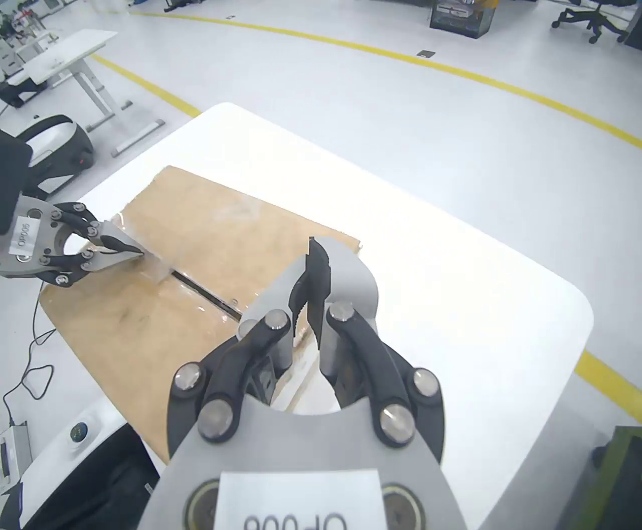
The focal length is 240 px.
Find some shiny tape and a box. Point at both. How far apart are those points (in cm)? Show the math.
Shiny tape: at (158, 271), depth ~ 26.3 cm
Box: at (200, 236), depth ~ 27.6 cm
Gap across the image ~ 5.7 cm
Depth gap = 27.6 - 26.3 = 1.3 cm
Straight-line distance = sqrt(gap across the image**2 + depth gap**2) = sqrt(5.7**2 + 1.3**2) = 5.8 cm
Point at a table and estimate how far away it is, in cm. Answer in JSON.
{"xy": [451, 301], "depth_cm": 34.9}
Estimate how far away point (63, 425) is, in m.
0.913
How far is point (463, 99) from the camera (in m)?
1.546
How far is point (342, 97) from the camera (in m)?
1.729
